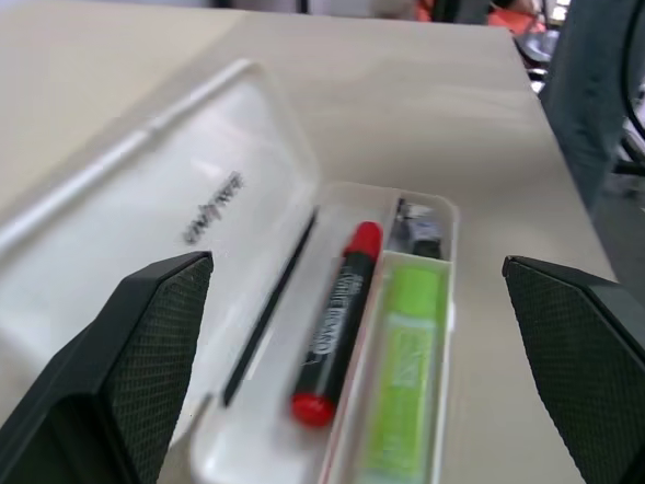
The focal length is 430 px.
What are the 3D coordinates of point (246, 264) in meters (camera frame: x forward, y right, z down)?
(0.219, -0.038, 0.011)

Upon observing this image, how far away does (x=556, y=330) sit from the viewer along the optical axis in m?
0.079

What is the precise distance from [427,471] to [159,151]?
0.159 metres

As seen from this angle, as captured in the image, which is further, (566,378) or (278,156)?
(278,156)

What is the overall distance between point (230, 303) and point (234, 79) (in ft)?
0.387

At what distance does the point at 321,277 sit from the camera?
0.233m

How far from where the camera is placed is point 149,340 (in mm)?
69

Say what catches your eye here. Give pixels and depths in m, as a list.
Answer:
- red marker (337, 307): 0.208 m
- green marker (402, 371): 0.178 m

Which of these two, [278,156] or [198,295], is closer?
[198,295]

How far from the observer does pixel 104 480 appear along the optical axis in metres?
0.063

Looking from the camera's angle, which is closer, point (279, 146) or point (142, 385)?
point (142, 385)

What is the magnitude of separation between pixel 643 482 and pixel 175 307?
7.8 centimetres

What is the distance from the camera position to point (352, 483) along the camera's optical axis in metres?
0.147

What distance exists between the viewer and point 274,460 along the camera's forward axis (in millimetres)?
162

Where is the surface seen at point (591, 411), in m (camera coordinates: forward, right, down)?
(0.068, 0.044, 0.028)

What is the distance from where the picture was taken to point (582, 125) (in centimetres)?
95.3

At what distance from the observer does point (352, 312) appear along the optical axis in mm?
206

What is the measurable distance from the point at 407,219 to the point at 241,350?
0.131m
